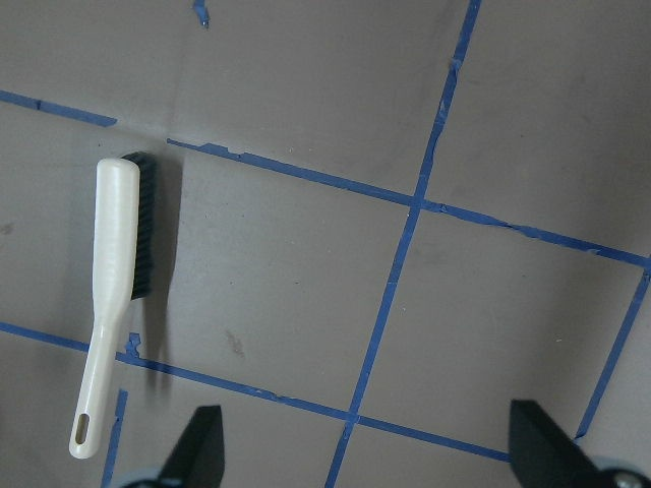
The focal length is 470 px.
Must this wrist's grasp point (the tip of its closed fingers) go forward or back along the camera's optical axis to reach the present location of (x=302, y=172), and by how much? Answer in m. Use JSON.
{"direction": "forward", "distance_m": 0.304}

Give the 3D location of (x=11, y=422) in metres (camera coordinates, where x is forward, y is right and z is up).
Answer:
(0.528, -0.355, -0.200)

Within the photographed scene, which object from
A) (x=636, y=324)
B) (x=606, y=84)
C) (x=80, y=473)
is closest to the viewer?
(x=606, y=84)

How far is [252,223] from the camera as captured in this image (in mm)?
476

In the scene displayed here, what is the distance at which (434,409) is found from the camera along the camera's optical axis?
50.7cm

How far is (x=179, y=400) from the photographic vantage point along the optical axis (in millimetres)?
516

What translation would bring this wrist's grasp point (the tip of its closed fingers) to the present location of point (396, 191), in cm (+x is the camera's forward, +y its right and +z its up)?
(30.4, 5.6, 11.1)

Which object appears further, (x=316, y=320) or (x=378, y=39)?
(x=316, y=320)

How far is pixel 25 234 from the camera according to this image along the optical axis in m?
0.486

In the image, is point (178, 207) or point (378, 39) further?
point (178, 207)

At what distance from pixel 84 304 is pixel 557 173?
0.498 meters

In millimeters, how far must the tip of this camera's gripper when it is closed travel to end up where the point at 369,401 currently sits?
366

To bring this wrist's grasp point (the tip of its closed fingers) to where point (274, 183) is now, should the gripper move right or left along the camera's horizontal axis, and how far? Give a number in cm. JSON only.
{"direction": "left", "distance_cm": 6.4}

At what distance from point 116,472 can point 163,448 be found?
0.065m

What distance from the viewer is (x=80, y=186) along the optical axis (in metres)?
0.474

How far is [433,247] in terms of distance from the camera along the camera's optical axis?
474mm

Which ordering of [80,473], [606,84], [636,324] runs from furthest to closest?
1. [80,473]
2. [636,324]
3. [606,84]

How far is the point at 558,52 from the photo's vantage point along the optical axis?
1.423 ft

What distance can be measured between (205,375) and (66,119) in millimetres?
296

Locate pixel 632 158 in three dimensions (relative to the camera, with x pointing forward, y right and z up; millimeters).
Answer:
(450, 292, 84)

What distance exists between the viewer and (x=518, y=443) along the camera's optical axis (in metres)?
0.140

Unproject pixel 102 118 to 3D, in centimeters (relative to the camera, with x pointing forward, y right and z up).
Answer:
(46.1, -21.9, 12.4)

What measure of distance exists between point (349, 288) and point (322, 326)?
0.050 meters

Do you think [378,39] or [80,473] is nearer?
[378,39]

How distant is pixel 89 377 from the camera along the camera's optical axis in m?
0.434

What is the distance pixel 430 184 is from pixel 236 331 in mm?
251

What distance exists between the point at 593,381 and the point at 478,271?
173mm
